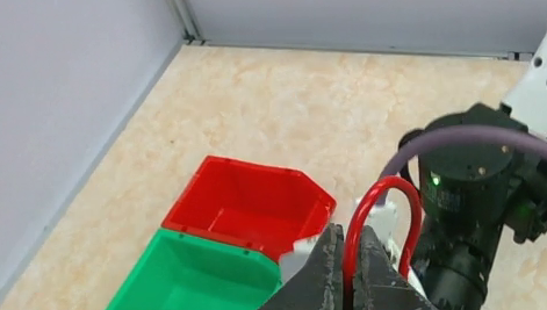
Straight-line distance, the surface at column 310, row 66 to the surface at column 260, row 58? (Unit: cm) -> 10.3 cm
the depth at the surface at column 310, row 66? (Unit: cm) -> 89.9 cm
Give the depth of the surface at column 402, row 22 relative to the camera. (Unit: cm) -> 89.8 cm
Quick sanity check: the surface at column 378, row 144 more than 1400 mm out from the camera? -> No
